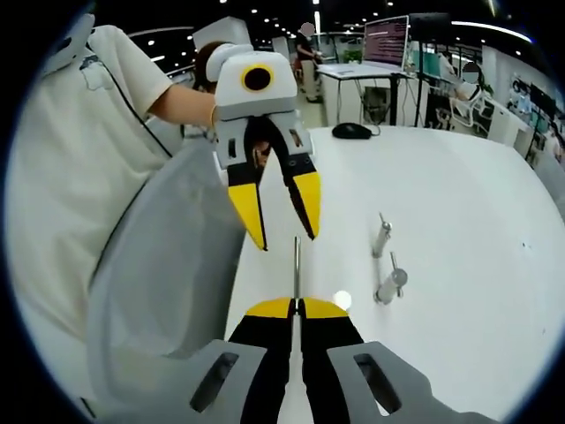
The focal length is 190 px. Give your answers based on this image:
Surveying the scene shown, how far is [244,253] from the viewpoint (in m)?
0.279

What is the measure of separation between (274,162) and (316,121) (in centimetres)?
237.2

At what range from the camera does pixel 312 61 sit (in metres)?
2.606

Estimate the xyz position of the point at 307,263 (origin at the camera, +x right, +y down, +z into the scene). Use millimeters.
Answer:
(22, 66, 251)

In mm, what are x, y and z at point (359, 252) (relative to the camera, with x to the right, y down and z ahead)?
(96, 51, 247)

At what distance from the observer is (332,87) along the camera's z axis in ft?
5.417

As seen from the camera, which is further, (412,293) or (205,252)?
(205,252)

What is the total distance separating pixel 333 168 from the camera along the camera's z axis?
15.02 inches

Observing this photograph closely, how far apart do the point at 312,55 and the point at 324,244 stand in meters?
3.727

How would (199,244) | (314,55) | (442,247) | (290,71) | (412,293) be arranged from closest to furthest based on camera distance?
(290,71)
(412,293)
(442,247)
(199,244)
(314,55)

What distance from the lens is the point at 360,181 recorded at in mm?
341

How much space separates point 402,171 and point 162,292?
19.27 inches

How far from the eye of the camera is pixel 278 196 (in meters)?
0.351

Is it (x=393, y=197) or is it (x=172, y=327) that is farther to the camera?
(x=393, y=197)

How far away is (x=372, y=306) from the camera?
0.636ft

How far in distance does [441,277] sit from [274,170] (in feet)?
1.254

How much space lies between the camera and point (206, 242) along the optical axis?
0.292 metres
